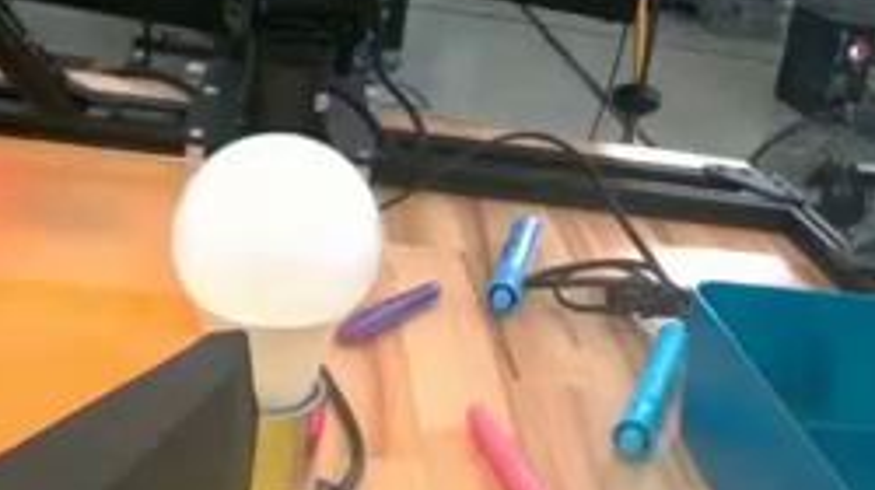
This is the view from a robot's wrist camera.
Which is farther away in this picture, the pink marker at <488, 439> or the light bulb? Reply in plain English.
Of the pink marker at <488, 439> and the light bulb, the more distant from the viewpoint is the pink marker.
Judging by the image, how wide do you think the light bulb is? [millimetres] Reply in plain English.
To fit around the light bulb, the fingers should spread 55 millimeters.
